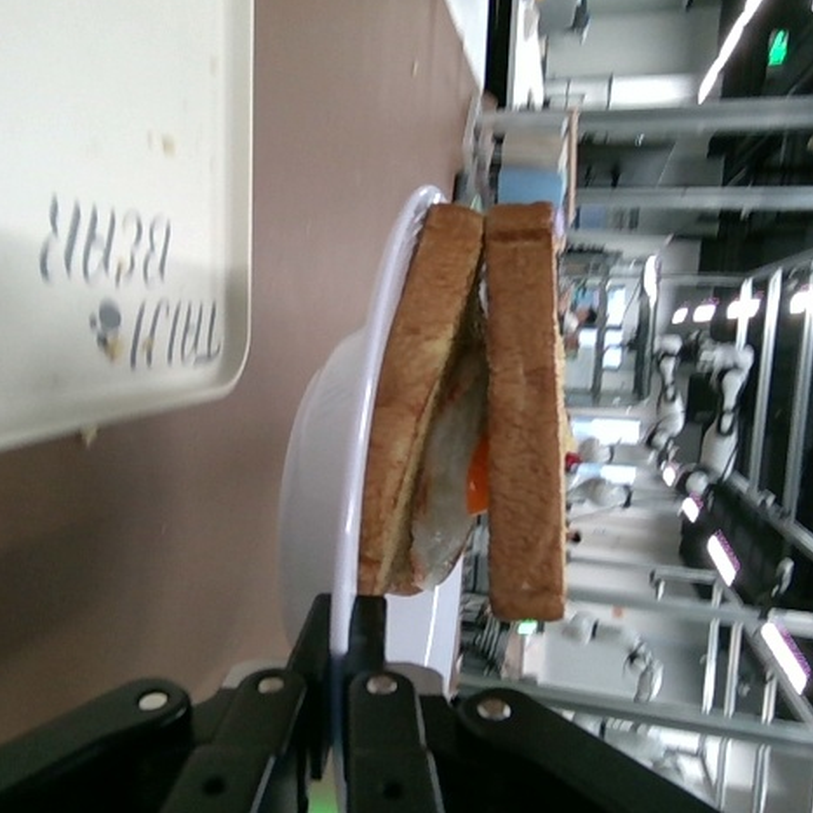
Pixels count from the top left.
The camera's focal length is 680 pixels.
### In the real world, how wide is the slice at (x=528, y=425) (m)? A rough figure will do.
0.02 meters

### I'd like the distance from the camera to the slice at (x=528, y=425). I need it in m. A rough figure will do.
0.16 meters

